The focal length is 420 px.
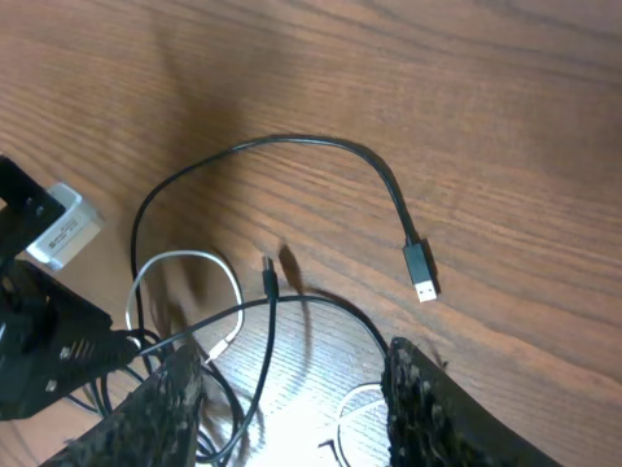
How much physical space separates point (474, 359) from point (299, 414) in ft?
0.436

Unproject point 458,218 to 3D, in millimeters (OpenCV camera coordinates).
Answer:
(102, -11, 300)

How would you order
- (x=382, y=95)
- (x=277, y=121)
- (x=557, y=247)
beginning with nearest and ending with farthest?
1. (x=557, y=247)
2. (x=382, y=95)
3. (x=277, y=121)

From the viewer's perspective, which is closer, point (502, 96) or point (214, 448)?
point (502, 96)

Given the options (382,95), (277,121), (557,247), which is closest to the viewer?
(557,247)

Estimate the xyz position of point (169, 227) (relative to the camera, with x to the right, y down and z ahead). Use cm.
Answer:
(-12.7, -0.5, 36.8)

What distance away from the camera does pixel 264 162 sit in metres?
0.347

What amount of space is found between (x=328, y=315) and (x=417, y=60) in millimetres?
203

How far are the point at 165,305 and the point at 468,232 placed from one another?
253 mm

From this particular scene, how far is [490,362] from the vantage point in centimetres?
28.6

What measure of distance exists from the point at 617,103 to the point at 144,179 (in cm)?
36.7

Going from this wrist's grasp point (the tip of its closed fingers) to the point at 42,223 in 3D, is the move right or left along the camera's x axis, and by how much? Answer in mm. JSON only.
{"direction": "left", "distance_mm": 138}

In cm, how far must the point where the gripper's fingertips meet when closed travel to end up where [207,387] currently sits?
27.6

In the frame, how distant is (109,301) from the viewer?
1.244 ft

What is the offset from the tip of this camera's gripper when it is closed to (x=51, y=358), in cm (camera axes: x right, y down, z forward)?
(-14.4, 3.8, 13.8)

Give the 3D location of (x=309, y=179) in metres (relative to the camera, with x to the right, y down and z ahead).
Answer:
(-0.002, -0.043, 0.334)

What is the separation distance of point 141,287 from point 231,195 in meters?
0.119

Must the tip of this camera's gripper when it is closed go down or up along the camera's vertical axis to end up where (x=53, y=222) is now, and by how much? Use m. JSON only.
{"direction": "up", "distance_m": 0.040}

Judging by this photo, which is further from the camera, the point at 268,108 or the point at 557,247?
the point at 268,108

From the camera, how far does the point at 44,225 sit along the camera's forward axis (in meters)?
0.215

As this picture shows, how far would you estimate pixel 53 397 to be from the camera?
0.243 meters

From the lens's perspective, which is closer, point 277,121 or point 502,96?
point 502,96

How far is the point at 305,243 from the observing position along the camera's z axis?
33.0 cm

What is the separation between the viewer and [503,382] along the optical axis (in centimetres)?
28.2

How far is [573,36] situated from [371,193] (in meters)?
0.169

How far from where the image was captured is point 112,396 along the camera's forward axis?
0.370 m

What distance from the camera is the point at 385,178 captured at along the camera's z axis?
31.6cm
